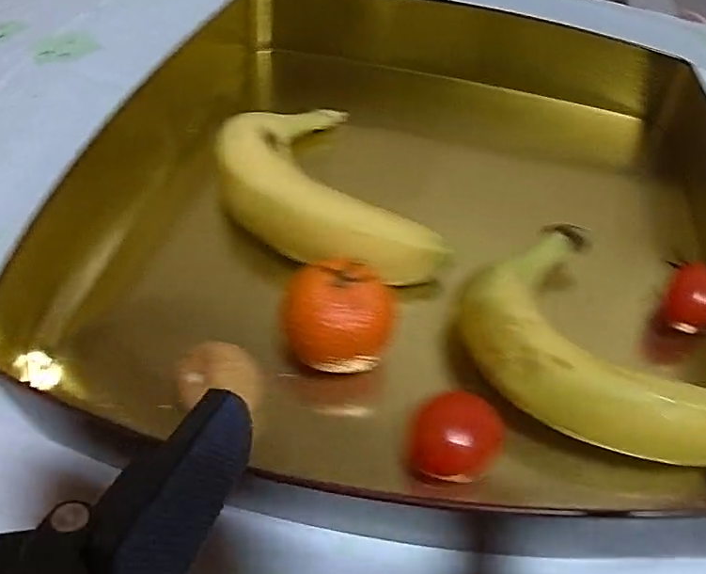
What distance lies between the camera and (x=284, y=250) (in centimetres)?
22.7

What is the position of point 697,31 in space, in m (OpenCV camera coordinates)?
(0.302, -0.229, 0.414)

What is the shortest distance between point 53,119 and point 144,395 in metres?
0.209

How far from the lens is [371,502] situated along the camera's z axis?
0.134m

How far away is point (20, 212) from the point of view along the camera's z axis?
267 mm

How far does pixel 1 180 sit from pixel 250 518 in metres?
0.236

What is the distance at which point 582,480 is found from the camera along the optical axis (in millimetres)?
183

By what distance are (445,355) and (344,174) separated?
0.109m

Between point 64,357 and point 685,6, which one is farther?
point 685,6

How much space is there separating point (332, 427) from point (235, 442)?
93 millimetres

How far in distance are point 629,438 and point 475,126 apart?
0.199 m

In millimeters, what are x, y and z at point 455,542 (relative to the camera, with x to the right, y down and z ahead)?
(27, 77, 159)

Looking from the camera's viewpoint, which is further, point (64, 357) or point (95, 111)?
point (95, 111)

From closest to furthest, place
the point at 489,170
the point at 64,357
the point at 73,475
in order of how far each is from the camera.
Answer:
the point at 73,475 → the point at 64,357 → the point at 489,170

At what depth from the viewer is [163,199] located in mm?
266

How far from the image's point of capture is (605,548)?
0.494 ft

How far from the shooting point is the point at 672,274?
8.68 inches

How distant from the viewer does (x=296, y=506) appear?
154 mm

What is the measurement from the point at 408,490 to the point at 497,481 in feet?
0.100

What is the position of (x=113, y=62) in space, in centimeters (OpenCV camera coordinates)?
(-17.3, -14.5, 35.4)

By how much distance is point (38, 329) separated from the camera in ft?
0.664

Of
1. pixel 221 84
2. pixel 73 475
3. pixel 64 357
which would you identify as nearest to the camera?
pixel 73 475

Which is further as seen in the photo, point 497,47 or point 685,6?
point 685,6
